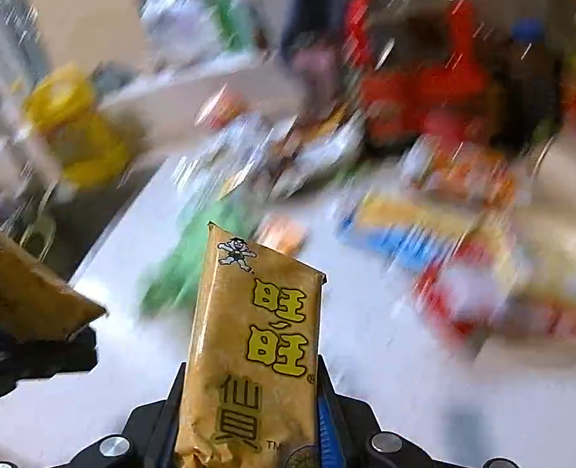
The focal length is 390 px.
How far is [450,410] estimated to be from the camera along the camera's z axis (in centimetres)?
22.7

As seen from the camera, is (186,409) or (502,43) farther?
(502,43)

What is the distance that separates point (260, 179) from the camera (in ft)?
1.432

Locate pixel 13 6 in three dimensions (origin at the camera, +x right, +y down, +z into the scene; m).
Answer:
(-0.682, -0.622, 0.704)

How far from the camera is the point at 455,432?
0.214 metres

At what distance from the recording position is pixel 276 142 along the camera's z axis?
0.454 metres

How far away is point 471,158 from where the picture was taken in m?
0.386

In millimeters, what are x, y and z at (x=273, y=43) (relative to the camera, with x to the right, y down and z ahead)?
(-17, -299, 564)

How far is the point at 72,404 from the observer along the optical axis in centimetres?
29.0

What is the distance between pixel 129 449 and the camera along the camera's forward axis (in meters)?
0.070

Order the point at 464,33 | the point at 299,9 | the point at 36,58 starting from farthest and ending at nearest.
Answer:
the point at 36,58 → the point at 299,9 → the point at 464,33

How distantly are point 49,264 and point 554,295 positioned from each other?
31.55 inches

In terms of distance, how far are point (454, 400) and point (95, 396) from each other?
29.1cm

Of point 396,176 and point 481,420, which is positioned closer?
point 481,420

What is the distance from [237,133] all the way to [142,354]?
0.959ft

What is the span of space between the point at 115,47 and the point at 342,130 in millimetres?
565

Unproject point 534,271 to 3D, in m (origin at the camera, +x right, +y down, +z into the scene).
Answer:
(0.183, 0.022, 0.248)

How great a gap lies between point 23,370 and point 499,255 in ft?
1.031

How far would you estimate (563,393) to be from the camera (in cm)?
20.9

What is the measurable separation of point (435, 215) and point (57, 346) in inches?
13.23

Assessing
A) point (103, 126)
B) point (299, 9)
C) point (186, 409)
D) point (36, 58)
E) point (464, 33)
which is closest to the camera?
point (186, 409)

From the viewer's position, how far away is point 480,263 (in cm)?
26.7

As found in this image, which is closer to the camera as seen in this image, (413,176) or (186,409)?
(186,409)
